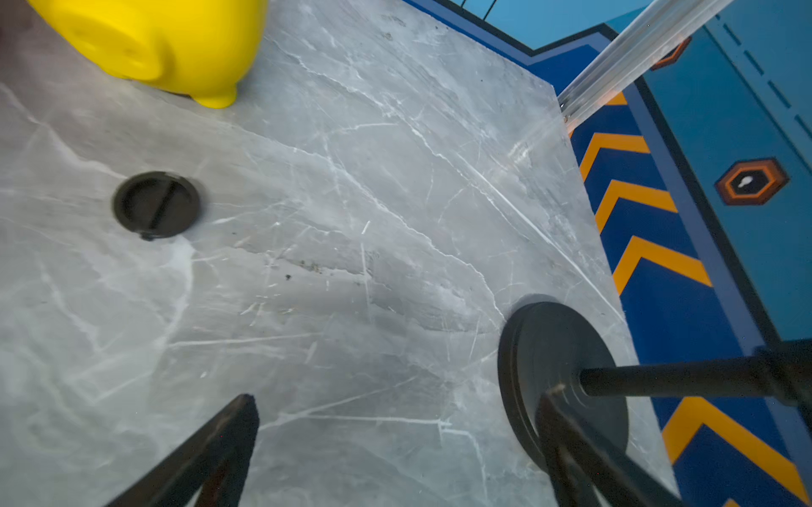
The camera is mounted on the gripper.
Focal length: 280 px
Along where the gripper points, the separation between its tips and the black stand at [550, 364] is 8.5 centimetres.
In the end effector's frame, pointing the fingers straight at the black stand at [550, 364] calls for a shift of 10.8 centimetres right and 7.3 centimetres down.
